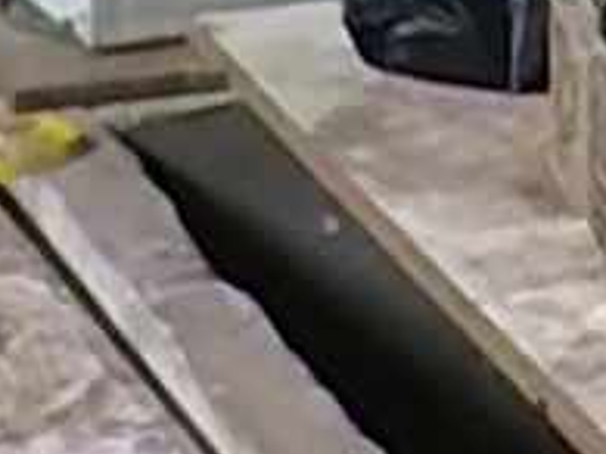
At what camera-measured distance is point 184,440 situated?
3.929 ft

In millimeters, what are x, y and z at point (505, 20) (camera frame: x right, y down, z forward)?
(160, -164, 1617)

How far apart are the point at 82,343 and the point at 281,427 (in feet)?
0.535

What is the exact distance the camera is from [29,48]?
1733mm

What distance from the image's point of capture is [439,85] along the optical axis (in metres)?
1.696

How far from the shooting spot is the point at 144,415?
1213mm

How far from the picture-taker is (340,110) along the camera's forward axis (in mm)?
1644

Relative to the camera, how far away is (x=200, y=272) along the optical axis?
1.417 m

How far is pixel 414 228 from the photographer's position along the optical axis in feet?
4.531

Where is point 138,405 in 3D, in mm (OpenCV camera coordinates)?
(-97, 106, 1224)

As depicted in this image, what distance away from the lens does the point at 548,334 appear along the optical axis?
50.08 inches

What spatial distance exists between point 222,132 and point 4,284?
0.428m

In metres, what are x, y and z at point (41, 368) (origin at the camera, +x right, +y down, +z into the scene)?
(-0.161, 0.088, 1.288)

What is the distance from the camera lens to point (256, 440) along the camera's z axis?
3.972 feet
